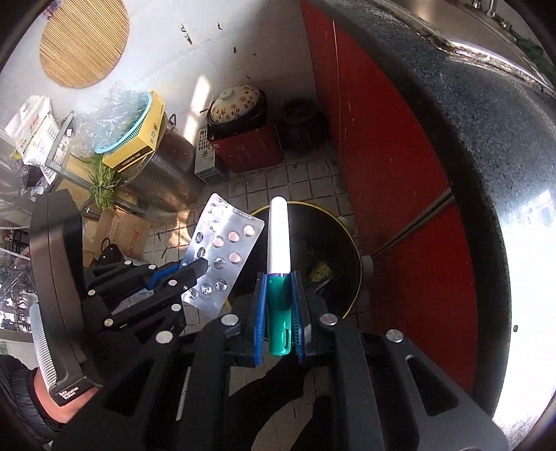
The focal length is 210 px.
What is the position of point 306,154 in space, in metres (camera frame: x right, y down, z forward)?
(0.127, -0.345, 0.964)

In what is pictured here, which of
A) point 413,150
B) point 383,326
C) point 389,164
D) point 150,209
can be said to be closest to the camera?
point 413,150

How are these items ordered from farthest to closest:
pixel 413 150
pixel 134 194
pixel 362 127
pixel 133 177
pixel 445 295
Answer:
pixel 134 194 → pixel 133 177 → pixel 362 127 → pixel 413 150 → pixel 445 295

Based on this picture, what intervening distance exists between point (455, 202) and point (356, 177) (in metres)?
0.446

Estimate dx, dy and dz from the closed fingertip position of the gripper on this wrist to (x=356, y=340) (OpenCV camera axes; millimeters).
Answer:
(24, 1, -69)

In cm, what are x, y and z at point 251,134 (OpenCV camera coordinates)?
(-11.0, -35.6, 75.5)

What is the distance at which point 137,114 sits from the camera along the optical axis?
1.865ft

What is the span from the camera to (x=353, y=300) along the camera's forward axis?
0.301 m

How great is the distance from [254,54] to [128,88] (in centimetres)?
57.6

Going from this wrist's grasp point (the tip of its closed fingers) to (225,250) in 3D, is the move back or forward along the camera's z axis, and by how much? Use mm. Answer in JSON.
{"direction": "forward", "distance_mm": 72}

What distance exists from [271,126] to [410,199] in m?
0.690

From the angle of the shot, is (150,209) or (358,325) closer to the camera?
(358,325)

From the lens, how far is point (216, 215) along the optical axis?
20.1 cm

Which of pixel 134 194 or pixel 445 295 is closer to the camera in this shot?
pixel 445 295

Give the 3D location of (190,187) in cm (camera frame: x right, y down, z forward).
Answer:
(-43.3, -19.6, 96.4)

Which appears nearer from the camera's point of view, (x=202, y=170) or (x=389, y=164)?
(x=389, y=164)

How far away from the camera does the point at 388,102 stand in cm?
21.3

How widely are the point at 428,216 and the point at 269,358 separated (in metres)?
0.815

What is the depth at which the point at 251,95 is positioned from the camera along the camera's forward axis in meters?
0.707

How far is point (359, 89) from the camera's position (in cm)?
30.1

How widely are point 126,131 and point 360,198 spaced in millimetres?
818

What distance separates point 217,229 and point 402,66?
0.694 ft

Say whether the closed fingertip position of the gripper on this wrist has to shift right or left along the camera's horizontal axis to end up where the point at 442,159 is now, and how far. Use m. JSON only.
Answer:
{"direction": "right", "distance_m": 0.099}

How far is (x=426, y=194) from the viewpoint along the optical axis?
18.8 centimetres

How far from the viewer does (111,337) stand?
0.267 feet

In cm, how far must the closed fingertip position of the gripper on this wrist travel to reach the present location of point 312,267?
39.8

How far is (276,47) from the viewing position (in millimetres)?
610
